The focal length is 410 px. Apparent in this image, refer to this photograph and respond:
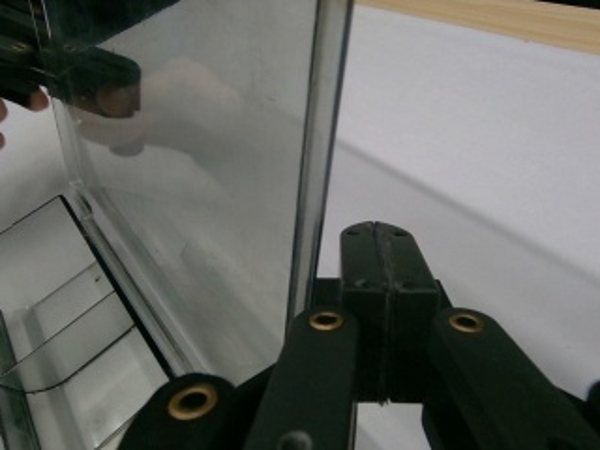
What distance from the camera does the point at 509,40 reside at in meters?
0.274

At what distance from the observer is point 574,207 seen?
175 mm

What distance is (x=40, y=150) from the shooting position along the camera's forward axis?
35.0 cm

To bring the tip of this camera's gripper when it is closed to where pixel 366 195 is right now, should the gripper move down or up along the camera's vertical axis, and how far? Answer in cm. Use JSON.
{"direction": "up", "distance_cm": 2.2}

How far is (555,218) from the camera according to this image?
0.571 feet

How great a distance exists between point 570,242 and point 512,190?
0.124 feet

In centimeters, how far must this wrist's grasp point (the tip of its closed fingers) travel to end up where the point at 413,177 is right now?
11.7

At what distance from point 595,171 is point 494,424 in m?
0.188

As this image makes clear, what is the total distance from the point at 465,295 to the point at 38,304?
8.69 inches

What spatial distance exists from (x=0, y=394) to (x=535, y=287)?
224mm

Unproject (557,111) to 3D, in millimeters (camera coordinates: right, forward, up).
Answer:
(144, 216, 64)

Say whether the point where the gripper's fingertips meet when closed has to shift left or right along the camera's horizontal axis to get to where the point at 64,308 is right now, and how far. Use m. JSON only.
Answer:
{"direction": "left", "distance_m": 0.141}

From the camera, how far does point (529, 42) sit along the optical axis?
0.266 metres

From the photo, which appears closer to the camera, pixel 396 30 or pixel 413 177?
pixel 413 177

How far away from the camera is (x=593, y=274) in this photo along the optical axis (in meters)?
0.153

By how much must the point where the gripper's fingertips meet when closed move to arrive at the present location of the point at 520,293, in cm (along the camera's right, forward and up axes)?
(7.1, 4.6, -2.1)

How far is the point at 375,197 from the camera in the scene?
0.697ft

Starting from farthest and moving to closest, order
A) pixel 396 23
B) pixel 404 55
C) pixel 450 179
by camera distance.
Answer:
pixel 396 23, pixel 404 55, pixel 450 179

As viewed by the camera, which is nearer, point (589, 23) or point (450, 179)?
point (450, 179)

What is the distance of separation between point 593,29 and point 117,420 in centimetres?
39.6

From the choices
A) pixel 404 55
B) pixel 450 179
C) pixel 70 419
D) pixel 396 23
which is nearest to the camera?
pixel 70 419

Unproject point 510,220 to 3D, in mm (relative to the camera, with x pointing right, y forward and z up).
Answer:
(97, 181, 2)

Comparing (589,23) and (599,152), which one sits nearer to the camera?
(599,152)

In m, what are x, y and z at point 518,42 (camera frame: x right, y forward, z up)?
(0.151, 0.270, 0.127)

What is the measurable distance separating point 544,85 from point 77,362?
0.292 m

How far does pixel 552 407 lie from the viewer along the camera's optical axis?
4.8 cm

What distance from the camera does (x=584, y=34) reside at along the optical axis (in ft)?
0.955
